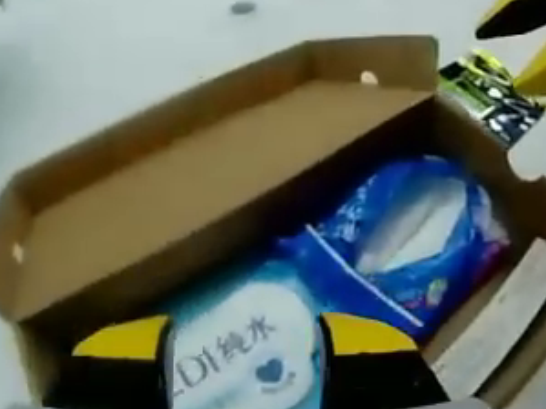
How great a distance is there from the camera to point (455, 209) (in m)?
0.232

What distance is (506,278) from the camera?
0.788 ft

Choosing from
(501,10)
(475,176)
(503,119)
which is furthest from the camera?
(503,119)

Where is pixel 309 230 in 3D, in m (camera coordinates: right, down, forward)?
(0.021, 0.016, 0.225)

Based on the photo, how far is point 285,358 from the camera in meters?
0.196

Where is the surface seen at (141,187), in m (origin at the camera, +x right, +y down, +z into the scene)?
(-0.092, -0.011, 0.259)

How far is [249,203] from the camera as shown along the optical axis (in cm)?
19.7

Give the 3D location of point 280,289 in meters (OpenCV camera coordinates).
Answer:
(0.004, 0.048, 0.216)

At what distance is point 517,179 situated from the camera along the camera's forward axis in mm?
205

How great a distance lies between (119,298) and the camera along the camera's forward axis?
0.190 meters

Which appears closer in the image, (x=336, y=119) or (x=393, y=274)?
(x=393, y=274)

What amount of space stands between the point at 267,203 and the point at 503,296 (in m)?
0.140

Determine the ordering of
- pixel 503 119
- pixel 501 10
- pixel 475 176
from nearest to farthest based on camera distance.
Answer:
1. pixel 501 10
2. pixel 475 176
3. pixel 503 119

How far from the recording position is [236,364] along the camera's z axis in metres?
0.194

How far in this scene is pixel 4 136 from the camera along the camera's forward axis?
370 millimetres

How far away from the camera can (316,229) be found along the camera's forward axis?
228mm

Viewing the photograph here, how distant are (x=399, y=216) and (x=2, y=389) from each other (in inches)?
12.21

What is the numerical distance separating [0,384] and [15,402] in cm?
2.1

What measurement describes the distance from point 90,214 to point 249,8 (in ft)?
1.227

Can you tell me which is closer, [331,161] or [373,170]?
[331,161]

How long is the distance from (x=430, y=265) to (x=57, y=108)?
1.348ft

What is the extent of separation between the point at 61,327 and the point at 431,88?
0.893 ft
